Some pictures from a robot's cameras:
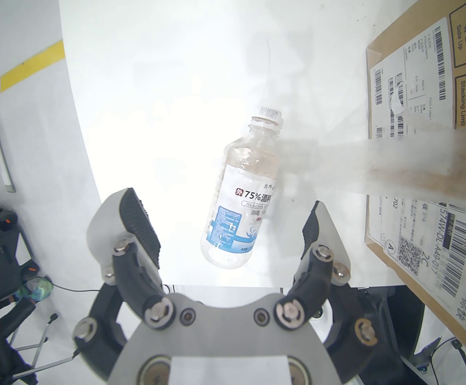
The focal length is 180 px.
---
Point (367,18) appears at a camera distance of 0.163 m.
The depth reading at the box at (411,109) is 0.125 m.
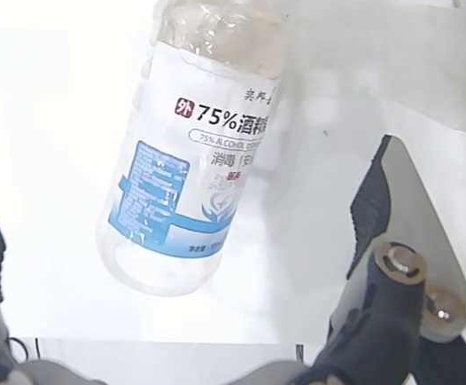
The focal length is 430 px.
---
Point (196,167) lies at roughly 0.179 m from the camera.
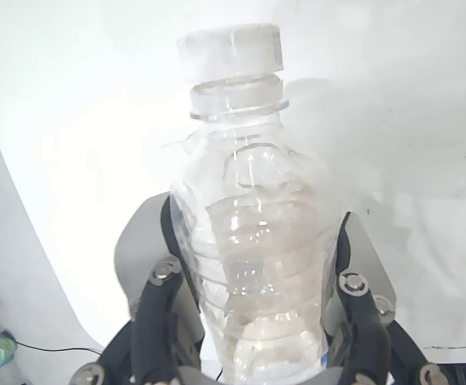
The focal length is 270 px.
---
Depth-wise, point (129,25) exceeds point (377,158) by 0.025 m.
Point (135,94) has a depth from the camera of 0.199 m.
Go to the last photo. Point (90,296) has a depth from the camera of 0.275 m.
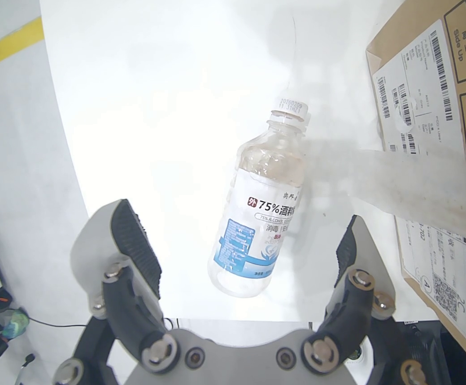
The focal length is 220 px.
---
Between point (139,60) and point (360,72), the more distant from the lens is point (139,60).
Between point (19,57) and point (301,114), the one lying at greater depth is point (19,57).
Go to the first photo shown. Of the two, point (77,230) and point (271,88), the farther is point (77,230).
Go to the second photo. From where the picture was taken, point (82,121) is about 0.238 m away.
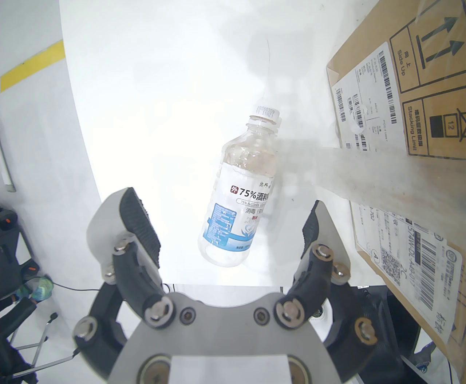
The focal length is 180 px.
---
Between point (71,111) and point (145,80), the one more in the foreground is point (145,80).
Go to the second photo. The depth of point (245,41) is 0.161 m.
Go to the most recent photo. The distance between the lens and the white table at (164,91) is 0.219 m.
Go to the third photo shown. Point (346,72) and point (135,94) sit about 0.141 m from each other.
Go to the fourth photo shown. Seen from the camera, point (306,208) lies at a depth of 0.226 m.
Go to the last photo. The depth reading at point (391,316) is 0.587 m.
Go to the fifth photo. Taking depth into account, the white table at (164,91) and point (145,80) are 0.028 m apart.
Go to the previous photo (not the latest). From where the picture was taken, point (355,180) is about 0.211 m away.
